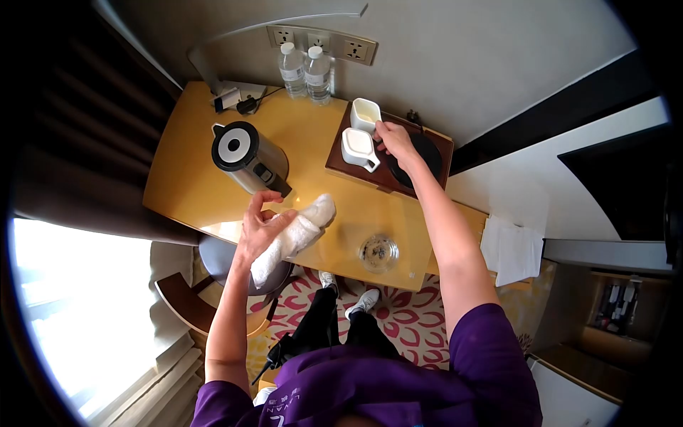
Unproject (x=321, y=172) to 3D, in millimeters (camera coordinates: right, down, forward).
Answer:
(-73, -114, 587)

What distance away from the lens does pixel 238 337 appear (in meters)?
0.325

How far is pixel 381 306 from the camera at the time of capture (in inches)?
52.46

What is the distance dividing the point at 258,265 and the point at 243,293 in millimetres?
65

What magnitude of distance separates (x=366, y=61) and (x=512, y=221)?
1.202 metres

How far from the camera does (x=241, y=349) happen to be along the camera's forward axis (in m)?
0.332

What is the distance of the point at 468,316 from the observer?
0.223m

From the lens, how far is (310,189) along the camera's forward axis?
57.5cm

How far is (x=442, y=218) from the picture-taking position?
0.348 m

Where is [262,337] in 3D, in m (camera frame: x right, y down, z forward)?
(-0.595, 0.854, 1.258)

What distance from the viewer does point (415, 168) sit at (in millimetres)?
406

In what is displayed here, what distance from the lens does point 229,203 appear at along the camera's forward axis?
803mm

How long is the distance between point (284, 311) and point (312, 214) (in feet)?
3.698

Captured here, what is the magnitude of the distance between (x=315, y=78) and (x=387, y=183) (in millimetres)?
335

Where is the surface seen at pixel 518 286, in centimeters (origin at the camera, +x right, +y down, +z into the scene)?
(146.1, 61.8, 138.3)

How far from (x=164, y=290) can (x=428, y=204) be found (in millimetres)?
855

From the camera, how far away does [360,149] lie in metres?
0.480

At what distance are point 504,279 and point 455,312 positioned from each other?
3.765ft
